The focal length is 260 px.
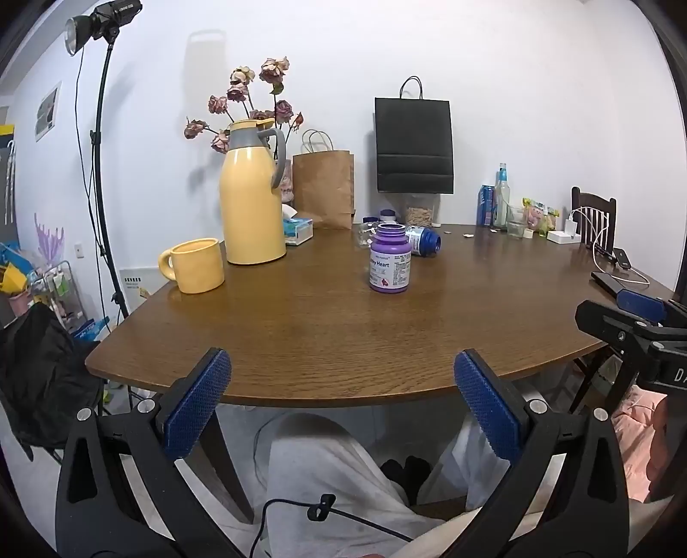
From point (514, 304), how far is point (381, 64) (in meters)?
0.878

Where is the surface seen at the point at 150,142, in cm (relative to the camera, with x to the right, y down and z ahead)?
(-78.7, -53.6, 78.0)

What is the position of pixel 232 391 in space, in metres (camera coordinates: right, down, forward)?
(-0.100, 0.109, 0.210)

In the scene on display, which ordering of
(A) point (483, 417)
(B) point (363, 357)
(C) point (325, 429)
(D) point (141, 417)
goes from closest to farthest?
(D) point (141, 417), (A) point (483, 417), (B) point (363, 357), (C) point (325, 429)

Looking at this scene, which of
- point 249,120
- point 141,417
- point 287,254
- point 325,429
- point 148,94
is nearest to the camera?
point 141,417

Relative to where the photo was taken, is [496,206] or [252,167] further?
[496,206]

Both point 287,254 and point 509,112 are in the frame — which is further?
point 509,112

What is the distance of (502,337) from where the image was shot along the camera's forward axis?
0.895 ft

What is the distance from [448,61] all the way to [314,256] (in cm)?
89.1

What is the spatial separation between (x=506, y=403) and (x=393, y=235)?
1.079 ft

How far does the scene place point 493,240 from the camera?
0.714 metres

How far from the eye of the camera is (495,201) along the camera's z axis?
87.3 centimetres

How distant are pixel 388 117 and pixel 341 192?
0.286m

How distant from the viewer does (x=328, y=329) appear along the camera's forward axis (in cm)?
31.2

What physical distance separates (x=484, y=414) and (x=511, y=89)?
3.957 feet

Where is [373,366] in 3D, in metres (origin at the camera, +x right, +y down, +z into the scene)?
(0.031, 0.092, 0.247)

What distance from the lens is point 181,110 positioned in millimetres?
747

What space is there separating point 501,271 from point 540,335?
24.0cm

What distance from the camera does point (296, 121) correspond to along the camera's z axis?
2.077 ft

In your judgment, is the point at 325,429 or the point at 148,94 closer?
the point at 325,429

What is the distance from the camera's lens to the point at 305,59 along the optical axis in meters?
0.704

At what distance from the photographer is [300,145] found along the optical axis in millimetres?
833

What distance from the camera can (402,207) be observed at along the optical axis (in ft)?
3.038
